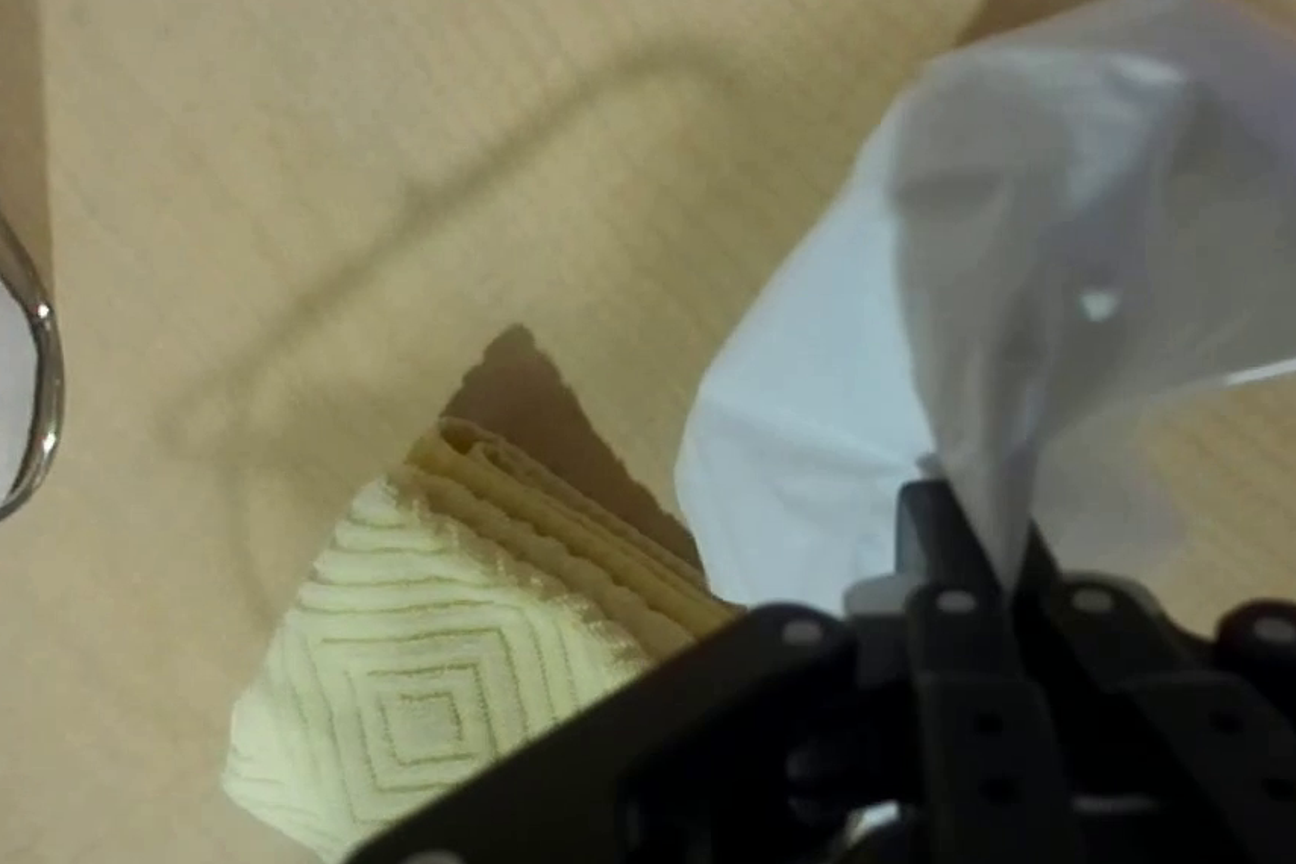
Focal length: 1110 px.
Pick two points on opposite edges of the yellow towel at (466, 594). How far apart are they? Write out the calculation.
Actual size ≈ 14.4 cm
Edges: (232, 740), (604, 509)
Size in pixels = √((604 − 232)² + (740 − 509)²) = 438 px
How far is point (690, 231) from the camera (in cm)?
33.5
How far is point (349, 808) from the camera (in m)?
0.35
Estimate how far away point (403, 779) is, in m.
0.35
